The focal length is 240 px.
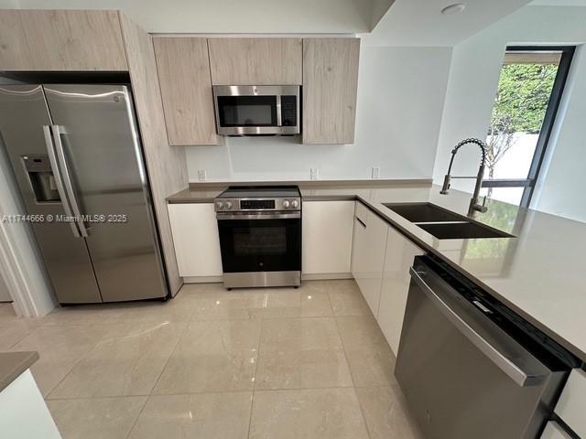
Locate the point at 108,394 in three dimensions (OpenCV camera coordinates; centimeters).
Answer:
(-107, 102, 137)

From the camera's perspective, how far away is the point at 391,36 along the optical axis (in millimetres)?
2068

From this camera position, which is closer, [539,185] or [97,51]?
[97,51]

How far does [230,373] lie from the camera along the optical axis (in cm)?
147

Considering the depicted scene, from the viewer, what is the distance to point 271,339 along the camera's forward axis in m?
1.72

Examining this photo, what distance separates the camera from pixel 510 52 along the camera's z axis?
2461 mm

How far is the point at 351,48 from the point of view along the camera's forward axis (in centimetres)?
200

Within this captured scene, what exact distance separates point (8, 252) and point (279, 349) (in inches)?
86.4

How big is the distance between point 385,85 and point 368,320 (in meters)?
2.25

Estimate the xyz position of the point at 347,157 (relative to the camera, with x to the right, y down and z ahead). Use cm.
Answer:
(60, -68, 257)

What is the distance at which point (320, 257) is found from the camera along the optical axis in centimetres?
230

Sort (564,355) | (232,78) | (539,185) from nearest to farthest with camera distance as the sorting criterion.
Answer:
(564,355)
(232,78)
(539,185)

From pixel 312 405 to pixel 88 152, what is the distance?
2.22 meters

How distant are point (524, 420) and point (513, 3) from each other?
2295 millimetres

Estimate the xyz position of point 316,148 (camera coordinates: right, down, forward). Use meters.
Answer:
(0.25, -0.76, 2.53)

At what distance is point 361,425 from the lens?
120 cm

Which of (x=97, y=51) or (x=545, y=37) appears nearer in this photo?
(x=97, y=51)

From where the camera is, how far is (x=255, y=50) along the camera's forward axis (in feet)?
6.46

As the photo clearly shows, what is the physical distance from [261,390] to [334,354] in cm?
53

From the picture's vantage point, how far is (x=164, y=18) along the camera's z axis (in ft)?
6.68

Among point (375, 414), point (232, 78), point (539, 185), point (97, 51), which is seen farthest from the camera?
point (539, 185)

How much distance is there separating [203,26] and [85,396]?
2.85 meters

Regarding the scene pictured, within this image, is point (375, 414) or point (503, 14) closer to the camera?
point (375, 414)
